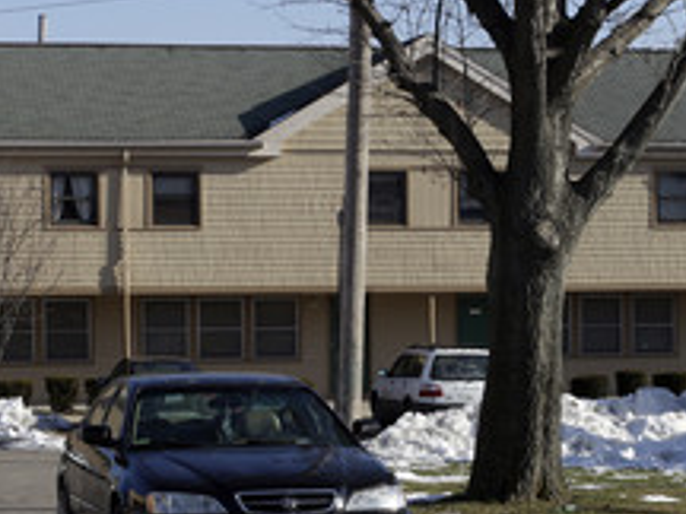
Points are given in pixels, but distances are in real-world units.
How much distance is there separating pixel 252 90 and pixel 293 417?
31.5 metres

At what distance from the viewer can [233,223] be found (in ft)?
142

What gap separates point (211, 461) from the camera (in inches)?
520

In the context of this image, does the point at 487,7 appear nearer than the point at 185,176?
Yes

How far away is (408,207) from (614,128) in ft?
16.1

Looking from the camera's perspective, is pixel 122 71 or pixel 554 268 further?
pixel 122 71

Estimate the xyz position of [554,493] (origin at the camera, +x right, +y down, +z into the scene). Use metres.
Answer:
(1.82, 2.04, 17.66)

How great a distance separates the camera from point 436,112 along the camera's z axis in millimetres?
17577

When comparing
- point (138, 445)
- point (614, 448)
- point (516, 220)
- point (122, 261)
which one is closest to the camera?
point (138, 445)

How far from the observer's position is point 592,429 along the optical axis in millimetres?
27488

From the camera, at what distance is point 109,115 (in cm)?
4393

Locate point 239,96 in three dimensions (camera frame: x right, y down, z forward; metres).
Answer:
(-2.28, -3.54, 45.09)

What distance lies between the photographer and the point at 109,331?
44.4 metres

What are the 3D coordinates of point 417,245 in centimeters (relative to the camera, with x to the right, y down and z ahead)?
(160, -24, 4386)

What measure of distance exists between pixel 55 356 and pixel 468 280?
29.7 ft

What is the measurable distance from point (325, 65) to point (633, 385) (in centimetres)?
1039

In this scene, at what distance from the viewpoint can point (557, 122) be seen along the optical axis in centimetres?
1761

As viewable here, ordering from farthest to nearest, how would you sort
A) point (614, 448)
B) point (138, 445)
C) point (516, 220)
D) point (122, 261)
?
1. point (122, 261)
2. point (614, 448)
3. point (516, 220)
4. point (138, 445)

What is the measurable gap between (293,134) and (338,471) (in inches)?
1198

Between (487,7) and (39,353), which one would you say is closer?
(487,7)

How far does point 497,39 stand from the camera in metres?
18.0

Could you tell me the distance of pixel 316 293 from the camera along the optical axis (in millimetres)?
44209

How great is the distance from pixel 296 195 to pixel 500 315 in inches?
1016
